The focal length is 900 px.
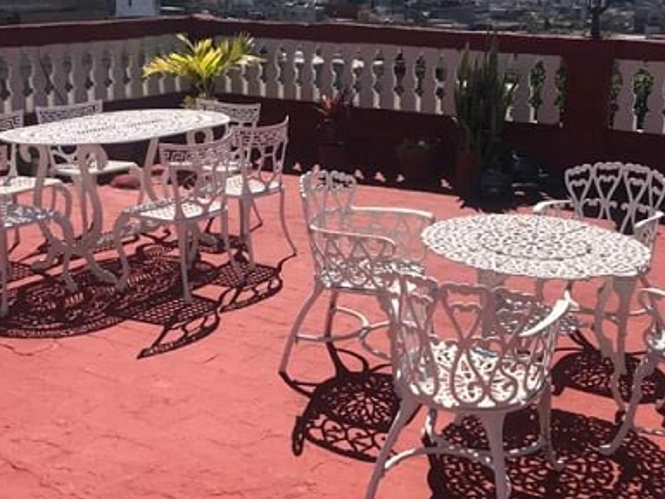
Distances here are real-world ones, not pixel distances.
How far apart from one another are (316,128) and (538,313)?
5.69 m

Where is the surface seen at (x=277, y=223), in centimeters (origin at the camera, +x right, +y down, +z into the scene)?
(-42, -20, 684)

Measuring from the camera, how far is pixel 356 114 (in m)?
8.61

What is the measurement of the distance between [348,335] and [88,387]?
4.15 ft

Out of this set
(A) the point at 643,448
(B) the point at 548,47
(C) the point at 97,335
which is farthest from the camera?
(B) the point at 548,47

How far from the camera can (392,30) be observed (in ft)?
27.3

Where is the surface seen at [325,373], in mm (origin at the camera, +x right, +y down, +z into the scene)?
(-32, 594, 4324)

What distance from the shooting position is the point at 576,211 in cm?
474

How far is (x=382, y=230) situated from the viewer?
15.5 ft

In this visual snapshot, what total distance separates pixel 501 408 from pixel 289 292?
2550mm

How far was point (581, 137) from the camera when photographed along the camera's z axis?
7592mm

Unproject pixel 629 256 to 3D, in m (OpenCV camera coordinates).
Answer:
(1.25, 0.03, 3.74)

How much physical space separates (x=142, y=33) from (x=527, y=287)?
5.20m

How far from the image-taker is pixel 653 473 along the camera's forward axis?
11.4ft

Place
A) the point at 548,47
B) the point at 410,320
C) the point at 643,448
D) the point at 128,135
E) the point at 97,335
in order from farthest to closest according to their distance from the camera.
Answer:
the point at 548,47
the point at 128,135
the point at 97,335
the point at 643,448
the point at 410,320

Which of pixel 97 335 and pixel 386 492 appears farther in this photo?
pixel 97 335

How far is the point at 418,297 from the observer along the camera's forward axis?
2.95m

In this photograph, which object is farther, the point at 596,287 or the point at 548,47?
the point at 548,47

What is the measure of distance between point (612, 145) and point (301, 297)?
11.8ft

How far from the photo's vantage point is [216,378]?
4.26 metres

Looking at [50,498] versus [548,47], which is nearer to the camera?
[50,498]

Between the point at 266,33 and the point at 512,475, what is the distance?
647 cm

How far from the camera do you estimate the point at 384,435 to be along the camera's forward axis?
12.3 ft
